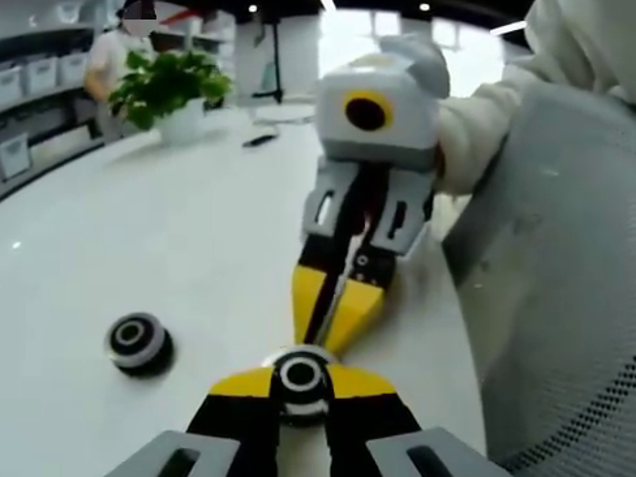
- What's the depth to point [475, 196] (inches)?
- 9.7 inches.
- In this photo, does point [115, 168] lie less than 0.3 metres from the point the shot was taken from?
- No.
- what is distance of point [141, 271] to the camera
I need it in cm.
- 21.0 centimetres.
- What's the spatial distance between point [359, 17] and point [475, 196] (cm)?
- 542.1 centimetres.
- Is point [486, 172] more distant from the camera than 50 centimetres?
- No.
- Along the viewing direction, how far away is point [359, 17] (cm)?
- 384.9 centimetres.
